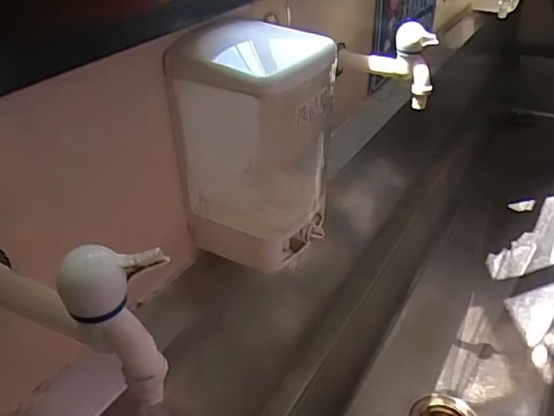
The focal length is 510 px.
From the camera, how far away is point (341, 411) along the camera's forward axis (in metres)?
1.045

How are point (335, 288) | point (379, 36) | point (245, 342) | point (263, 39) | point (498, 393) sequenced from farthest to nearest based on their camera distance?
point (335, 288), point (245, 342), point (498, 393), point (379, 36), point (263, 39)

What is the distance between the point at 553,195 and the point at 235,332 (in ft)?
3.038

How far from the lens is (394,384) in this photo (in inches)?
38.96

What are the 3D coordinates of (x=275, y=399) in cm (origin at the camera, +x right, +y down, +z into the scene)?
(-0.2, 36.9, 99.0)

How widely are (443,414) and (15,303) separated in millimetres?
791

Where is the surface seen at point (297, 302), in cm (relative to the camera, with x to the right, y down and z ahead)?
(4.2, 19.3, 104.7)

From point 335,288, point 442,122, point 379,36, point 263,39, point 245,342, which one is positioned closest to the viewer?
point 263,39

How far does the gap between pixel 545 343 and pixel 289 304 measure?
1.578 ft

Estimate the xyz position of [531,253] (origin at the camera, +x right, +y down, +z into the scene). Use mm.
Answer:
(582, 104, 1175)

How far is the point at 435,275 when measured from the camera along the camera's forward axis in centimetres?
120.9

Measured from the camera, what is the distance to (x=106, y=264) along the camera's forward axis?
245mm

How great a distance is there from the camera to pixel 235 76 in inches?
14.02

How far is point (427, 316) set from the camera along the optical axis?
113.4 centimetres

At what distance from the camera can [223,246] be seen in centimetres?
46.5

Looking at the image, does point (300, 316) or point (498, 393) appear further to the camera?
point (300, 316)

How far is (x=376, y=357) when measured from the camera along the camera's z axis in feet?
3.406

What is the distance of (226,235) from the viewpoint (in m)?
0.455

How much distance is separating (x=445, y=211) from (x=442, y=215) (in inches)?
0.84

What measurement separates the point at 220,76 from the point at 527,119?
1.638 metres

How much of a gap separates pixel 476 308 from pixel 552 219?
1.296ft

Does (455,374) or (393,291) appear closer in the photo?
(455,374)
